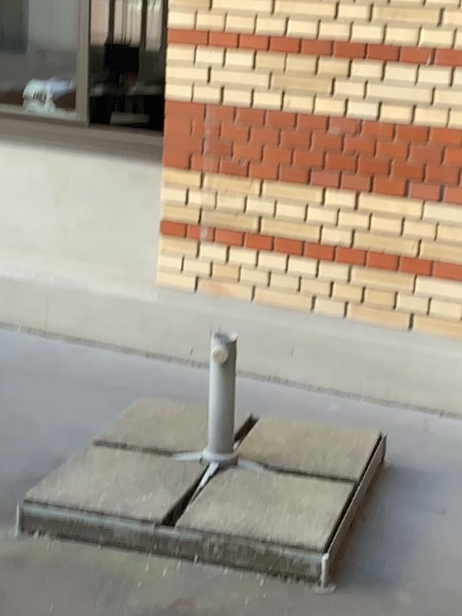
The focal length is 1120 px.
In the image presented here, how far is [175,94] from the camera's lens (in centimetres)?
444

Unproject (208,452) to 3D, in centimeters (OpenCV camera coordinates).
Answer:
(-7, 44, 342)

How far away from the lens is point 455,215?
402 centimetres

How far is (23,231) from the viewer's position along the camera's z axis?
16.6ft

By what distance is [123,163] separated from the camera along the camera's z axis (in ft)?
15.9

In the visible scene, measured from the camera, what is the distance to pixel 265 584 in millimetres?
2884

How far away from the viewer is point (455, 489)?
349cm

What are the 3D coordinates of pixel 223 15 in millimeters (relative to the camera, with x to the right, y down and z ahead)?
(-28, -1125, 4292)

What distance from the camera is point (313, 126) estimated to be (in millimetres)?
4211

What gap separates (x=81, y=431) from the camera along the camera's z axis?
3.87m

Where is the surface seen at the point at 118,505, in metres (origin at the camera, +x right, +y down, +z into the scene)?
(-0.30, 0.54, 3.11)

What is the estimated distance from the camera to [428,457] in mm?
3731
